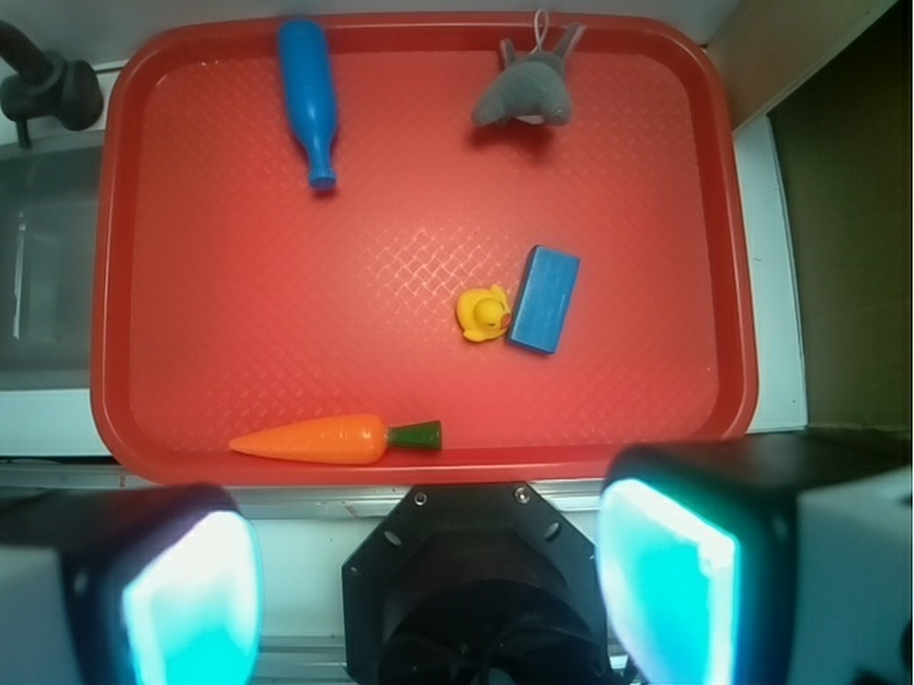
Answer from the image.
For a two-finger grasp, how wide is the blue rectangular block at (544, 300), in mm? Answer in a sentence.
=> Side to side, the width of the blue rectangular block at (544, 300) is about 31 mm.
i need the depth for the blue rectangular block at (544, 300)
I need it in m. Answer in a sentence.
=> Relative to the camera, the blue rectangular block at (544, 300) sits at a depth of 0.285 m.
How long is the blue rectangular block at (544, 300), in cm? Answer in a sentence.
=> Measured end to end, the blue rectangular block at (544, 300) is approximately 6.3 cm.
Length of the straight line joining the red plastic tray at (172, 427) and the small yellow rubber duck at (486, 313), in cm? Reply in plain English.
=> Straight-line distance, the red plastic tray at (172, 427) to the small yellow rubber duck at (486, 313): 21.0 cm.
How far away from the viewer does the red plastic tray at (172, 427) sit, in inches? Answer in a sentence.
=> The distance from the camera to the red plastic tray at (172, 427) is 11.5 in.
